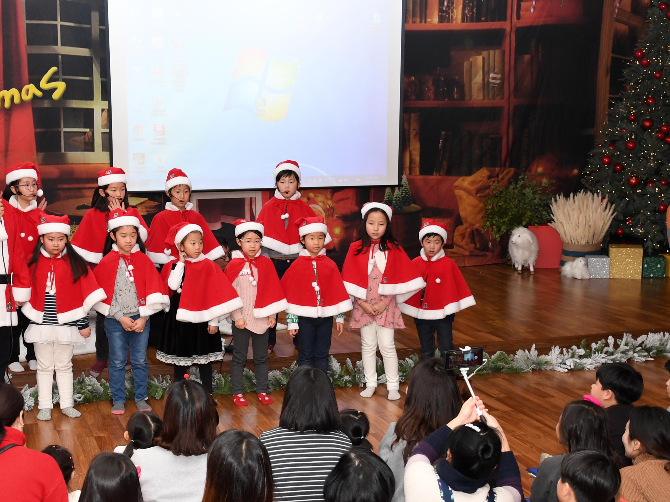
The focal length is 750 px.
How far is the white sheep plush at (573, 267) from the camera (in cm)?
798.4
